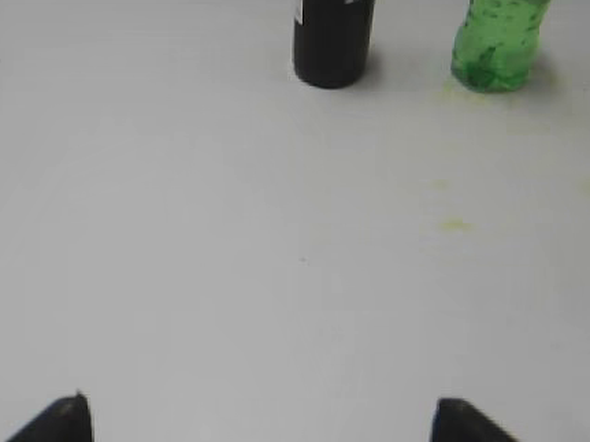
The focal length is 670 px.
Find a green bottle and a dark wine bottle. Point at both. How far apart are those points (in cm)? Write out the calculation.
Green bottle: at (504, 22), depth ≈ 51.9 cm
Dark wine bottle: at (336, 22), depth ≈ 53.1 cm
Difference across the image ≈ 12.7 cm
Depth difference = 53.1 - 51.9 = 1.2 cm
Distance = √(difference across the image² + depth difference²) = √(12.7² + 1.2²) = 12.8 cm
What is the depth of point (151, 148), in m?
0.533
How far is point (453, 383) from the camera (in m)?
0.398
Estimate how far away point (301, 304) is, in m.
0.435
